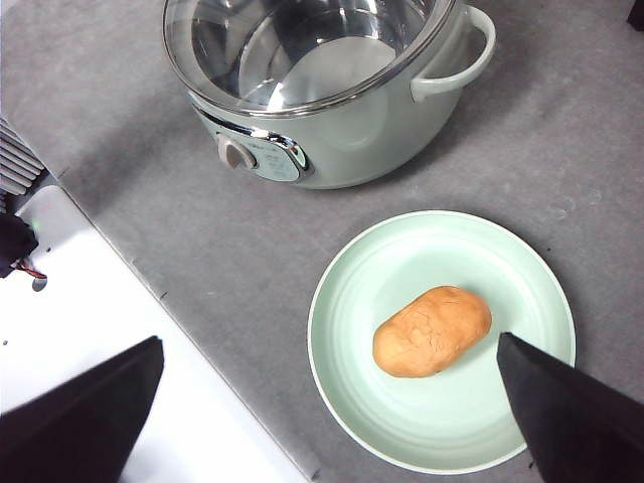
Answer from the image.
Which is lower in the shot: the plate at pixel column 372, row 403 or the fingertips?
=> The plate at pixel column 372, row 403.
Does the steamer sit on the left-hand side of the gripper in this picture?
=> No.
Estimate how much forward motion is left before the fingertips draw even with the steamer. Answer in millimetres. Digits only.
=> 244
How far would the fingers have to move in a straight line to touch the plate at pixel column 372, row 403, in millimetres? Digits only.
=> 264
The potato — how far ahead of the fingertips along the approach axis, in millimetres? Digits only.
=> 175
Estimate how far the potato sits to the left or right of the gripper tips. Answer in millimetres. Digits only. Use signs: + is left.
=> -73
